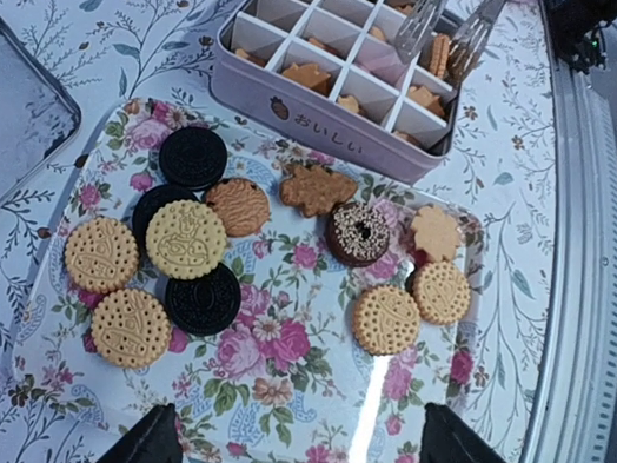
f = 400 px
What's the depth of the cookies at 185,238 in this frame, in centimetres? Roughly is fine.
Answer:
23 centimetres
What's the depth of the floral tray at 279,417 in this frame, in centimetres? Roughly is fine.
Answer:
23 centimetres
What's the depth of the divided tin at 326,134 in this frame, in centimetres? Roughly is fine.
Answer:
28 centimetres
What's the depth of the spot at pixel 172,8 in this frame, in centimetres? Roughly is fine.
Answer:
31 centimetres
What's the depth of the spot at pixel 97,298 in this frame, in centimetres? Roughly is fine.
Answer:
22 centimetres
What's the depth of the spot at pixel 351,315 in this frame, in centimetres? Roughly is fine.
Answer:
26 centimetres
